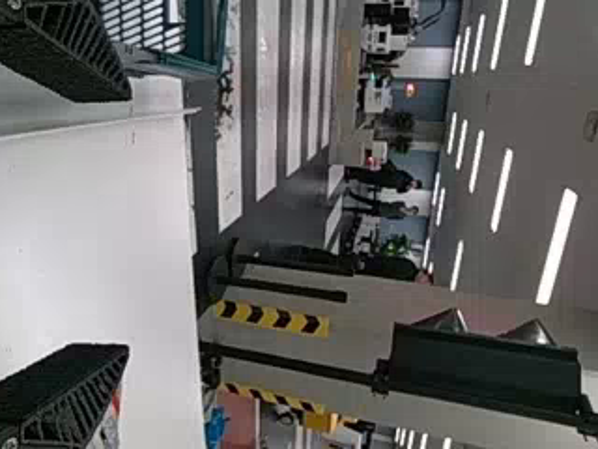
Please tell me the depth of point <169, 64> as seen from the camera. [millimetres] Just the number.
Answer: 355
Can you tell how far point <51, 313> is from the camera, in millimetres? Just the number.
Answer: 442
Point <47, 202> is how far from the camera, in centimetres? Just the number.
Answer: 42.0
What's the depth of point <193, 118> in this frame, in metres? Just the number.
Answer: 2.202
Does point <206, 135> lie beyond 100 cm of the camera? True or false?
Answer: True
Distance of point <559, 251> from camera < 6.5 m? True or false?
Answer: True
